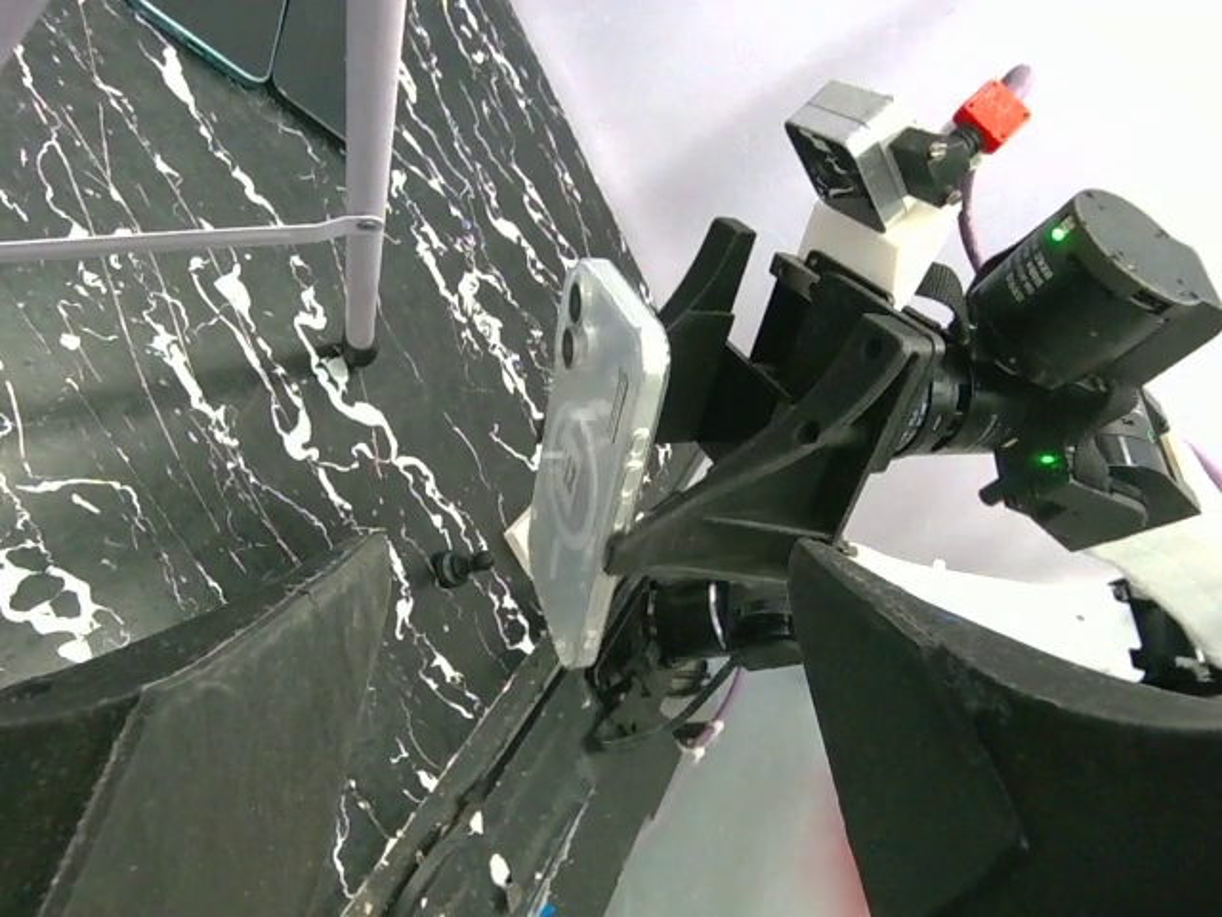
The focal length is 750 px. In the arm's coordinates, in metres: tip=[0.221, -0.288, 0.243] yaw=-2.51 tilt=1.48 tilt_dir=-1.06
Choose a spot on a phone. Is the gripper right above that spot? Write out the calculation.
Phone: pixel (613, 348)
Going straight down, the gripper lands at: (90, 706)
Gap right in the picture ≈ 0.037 m
Gap up in the picture ≈ 0.088 m
Picture right, in the arm's axes = (cos(yaw), sin(yaw)) = (cos(-2.51), sin(-2.51)) = (-0.807, -0.590)
Picture up, in the arm's axes = (-sin(yaw), cos(yaw)) = (0.590, -0.807)
Move = gap right * picture right + gap up * picture up = 0.037 * (-0.807, -0.590) + 0.088 * (0.590, -0.807) = (0.022, -0.093) m
Target = tip + move = (0.221, -0.288) + (0.022, -0.093) = (0.243, -0.381) m
Length of the move = sqrt(0.022^2 + (-0.093)^2) = 0.096 m
Lined up (within 0.02 m)? 0.096 >= 0.02, so no
